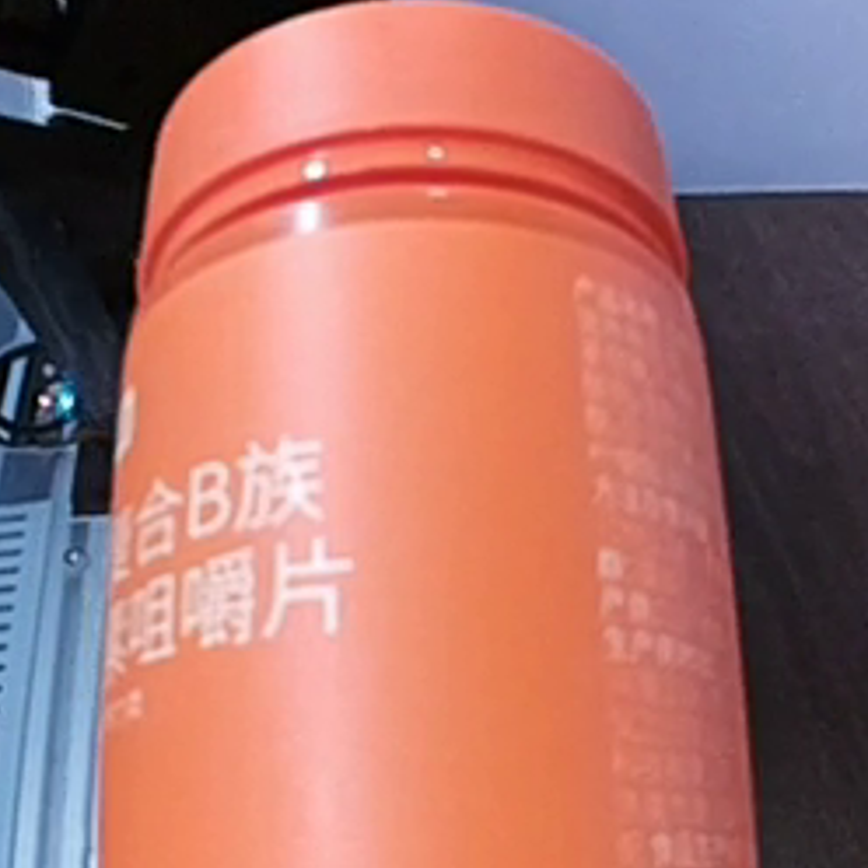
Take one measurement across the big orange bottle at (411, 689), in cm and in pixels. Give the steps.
Actual span ≈ 4.5 cm
Edge pixels: (106, 689), (743, 689)
Span in the image = 743 - 106 = 637 px
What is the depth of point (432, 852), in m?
0.068
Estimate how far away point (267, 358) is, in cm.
8.0
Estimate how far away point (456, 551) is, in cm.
7.4
